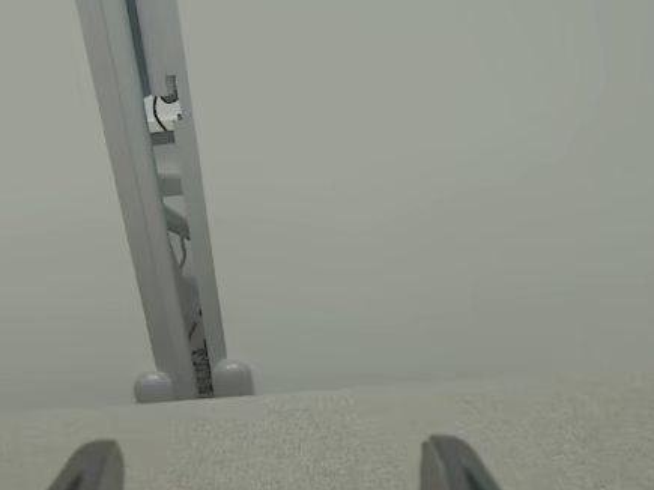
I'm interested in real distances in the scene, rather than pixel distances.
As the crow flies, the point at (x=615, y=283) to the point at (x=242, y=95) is 38.3 cm.
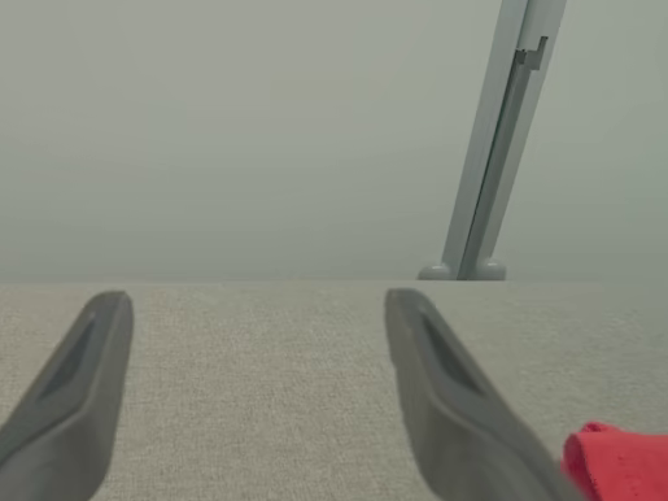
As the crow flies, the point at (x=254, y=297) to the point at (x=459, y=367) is 32.2 cm.
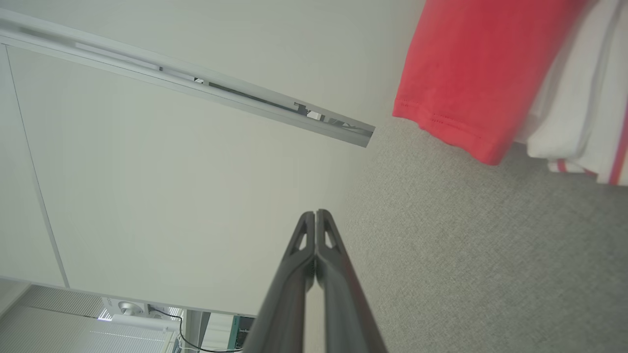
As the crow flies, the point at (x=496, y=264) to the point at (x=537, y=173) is 6.4 cm.
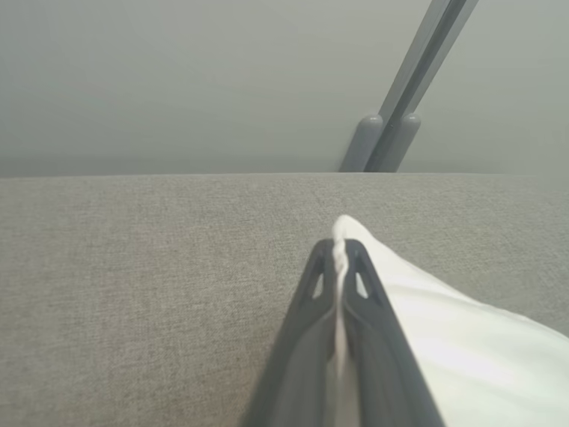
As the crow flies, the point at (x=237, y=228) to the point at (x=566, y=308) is 21.3 cm.
